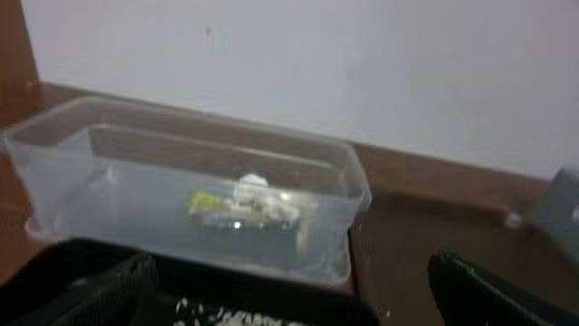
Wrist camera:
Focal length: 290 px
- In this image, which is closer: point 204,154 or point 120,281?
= point 120,281
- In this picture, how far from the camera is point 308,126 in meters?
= 0.608
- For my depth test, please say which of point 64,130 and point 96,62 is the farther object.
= point 96,62
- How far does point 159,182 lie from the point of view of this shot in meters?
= 0.242
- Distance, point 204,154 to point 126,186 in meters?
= 0.129
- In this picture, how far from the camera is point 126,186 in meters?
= 0.248
